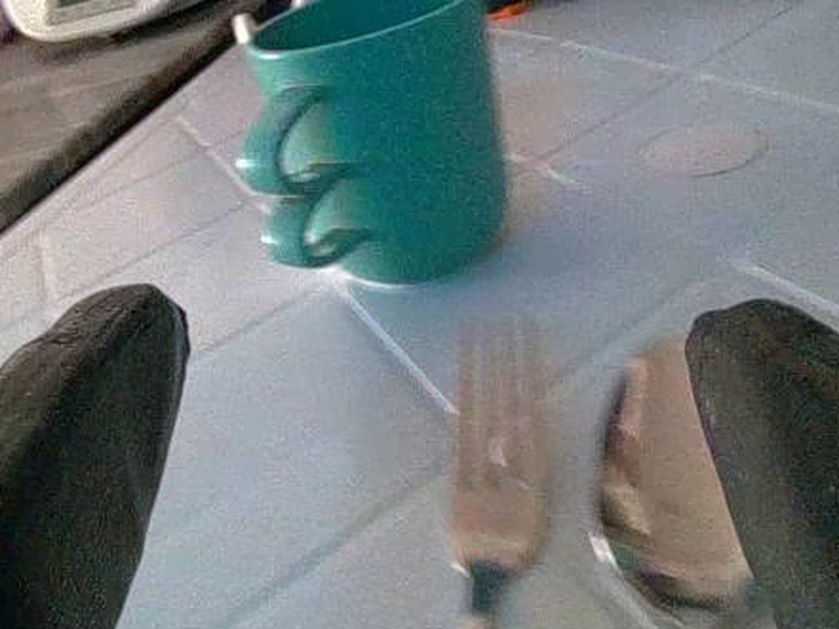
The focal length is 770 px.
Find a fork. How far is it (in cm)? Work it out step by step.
Pixel: (501, 517)
Edge pixels: (453, 540), (540, 541)
Span in pixels = sqrt((540 - 453)^2 + (541 - 540)^2) = 87 px
Physical span: about 2.0 cm
Distance = focal length * physical span / span in pixels = 770 * 2.0 / 87 = 17.7 cm
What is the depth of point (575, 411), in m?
0.202
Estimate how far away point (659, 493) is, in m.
0.158
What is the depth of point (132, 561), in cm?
8.3
